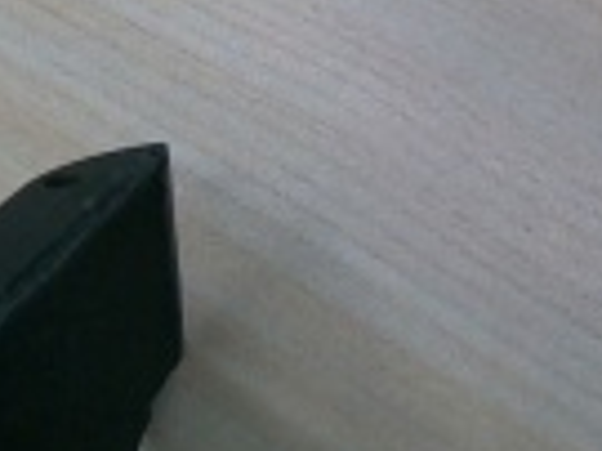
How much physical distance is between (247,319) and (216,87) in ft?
0.095

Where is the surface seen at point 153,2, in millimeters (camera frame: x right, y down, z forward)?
(-18, -28, 126)

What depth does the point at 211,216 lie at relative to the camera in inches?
4.48

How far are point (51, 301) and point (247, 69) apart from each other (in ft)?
0.184

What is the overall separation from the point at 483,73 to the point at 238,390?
4.5cm

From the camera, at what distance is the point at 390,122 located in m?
0.114

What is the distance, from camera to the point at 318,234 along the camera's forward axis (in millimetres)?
111

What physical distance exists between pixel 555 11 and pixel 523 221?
0.092 feet

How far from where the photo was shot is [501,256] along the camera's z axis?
0.346 ft

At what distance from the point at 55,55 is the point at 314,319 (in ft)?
0.156

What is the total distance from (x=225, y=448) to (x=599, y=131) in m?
0.053

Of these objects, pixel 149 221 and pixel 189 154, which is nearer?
pixel 149 221

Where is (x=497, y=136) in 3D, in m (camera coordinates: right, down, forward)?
(0.023, -0.010, 0.111)

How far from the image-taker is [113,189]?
7.9cm

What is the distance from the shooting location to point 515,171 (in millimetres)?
109

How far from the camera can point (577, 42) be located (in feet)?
0.371

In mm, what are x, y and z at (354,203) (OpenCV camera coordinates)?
(6, -3, 111)

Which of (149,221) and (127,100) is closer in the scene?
(149,221)

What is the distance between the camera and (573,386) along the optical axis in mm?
99

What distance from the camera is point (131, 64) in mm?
123
